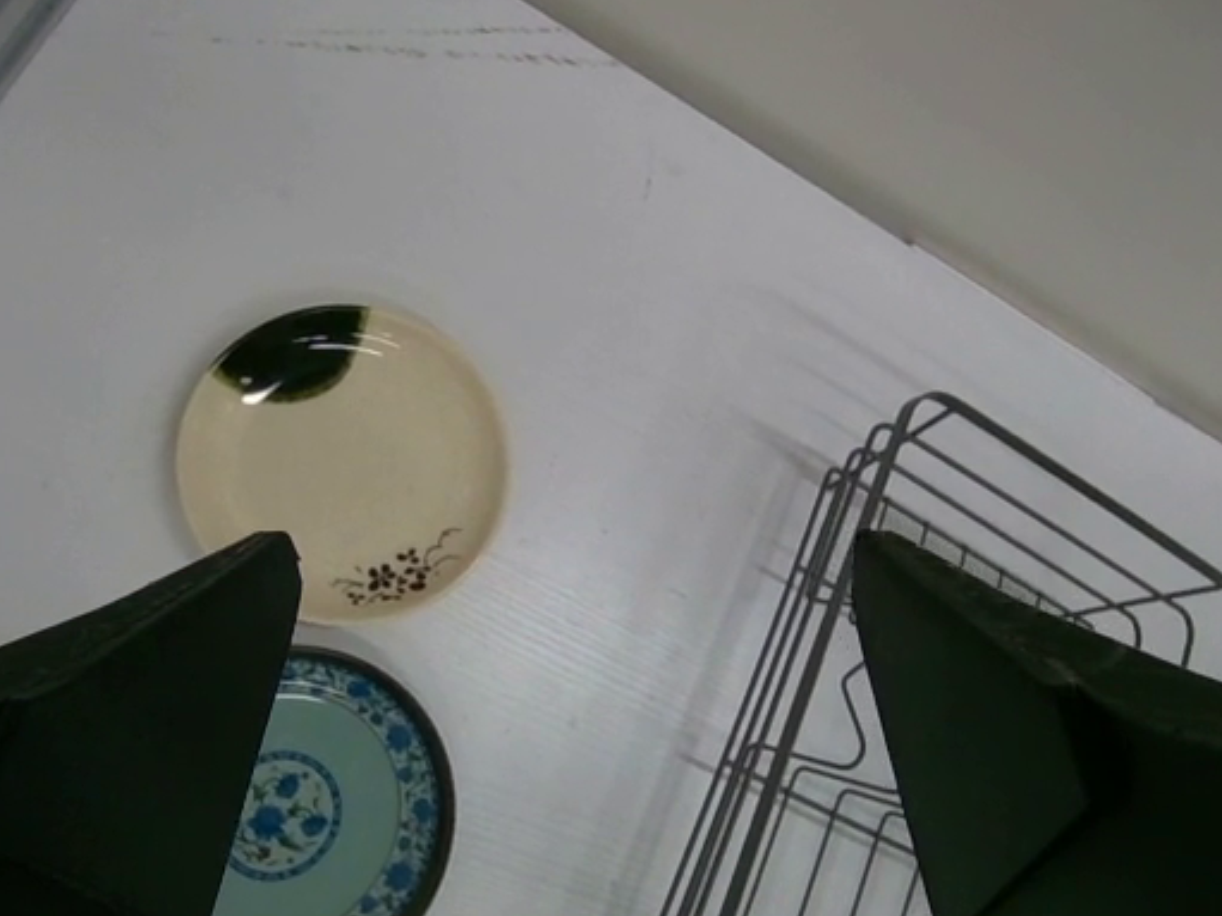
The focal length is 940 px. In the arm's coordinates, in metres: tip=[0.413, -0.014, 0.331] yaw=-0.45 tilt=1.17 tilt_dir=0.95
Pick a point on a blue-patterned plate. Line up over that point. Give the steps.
Blue-patterned plate: pixel (340, 852)
Spot straight below the gripper: (343, 640)
Offset right in the image: about 0.005 m
Offset up in the image: about -0.093 m
Image right, in the arm's axes = (cos(yaw), sin(yaw)) = (cos(-0.45), sin(-0.45)) = (0.900, -0.435)
Image up, in the arm's axes = (-sin(yaw), cos(yaw)) = (0.435, 0.900)
Move = offset right * image right + offset up * image up = 0.005 * (0.900, -0.435) + (-0.093) * (0.435, 0.900) = (-0.036, -0.086) m
Target = tip + move = (0.413, -0.014) + (-0.036, -0.086) = (0.377, -0.100) m
Length of the move = sqrt((-0.036)^2 + (-0.086)^2) = 0.093 m
Lined up to begin with (within 0.02 m)? 0.093 >= 0.02, so no
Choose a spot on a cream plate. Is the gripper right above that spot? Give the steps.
Cream plate: pixel (340, 429)
Spot straight below the gripper: (343, 640)
Offset right in the image: about -0.008 m
Offset up in the image: about 0.098 m
Image right, in the arm's axes = (cos(yaw), sin(yaw)) = (cos(-0.45), sin(-0.45)) = (0.900, -0.435)
Image up, in the arm's axes = (-sin(yaw), cos(yaw)) = (0.435, 0.900)
Move = offset right * image right + offset up * image up = -0.008 * (0.900, -0.435) + 0.098 * (0.435, 0.900) = (0.035, 0.092) m
Target = tip + move = (0.413, -0.014) + (0.035, 0.092) = (0.448, 0.078) m
Length of the move = sqrt(0.035^2 + 0.092^2) = 0.098 m
Lined up (within 0.02 m)? 0.098 >= 0.02, so no
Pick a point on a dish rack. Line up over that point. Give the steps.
Dish rack: pixel (797, 907)
Spot straight below the gripper: (343, 640)
Offset right in the image: about 0.240 m
Offset up in the image: about -0.136 m
Image right, in the arm's axes = (cos(yaw), sin(yaw)) = (cos(-0.45), sin(-0.45)) = (0.900, -0.435)
Image up, in the arm's axes = (-sin(yaw), cos(yaw)) = (0.435, 0.900)
Move = offset right * image right + offset up * image up = 0.240 * (0.900, -0.435) + (-0.136) * (0.435, 0.900) = (0.157, -0.227) m
Target = tip + move = (0.413, -0.014) + (0.157, -0.227) = (0.570, -0.241) m
Length of the move = sqrt(0.157^2 + (-0.227)^2) = 0.276 m
Lined up to begin with (within 0.02 m)? 0.276 >= 0.02, so no
